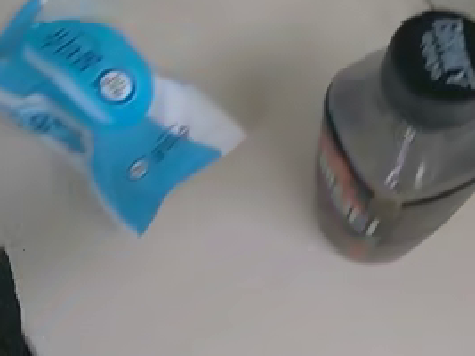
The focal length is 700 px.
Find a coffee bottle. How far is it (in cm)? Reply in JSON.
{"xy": [406, 141], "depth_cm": 25.9}
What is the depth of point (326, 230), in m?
0.374
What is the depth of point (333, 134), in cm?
28.4
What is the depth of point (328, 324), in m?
0.371
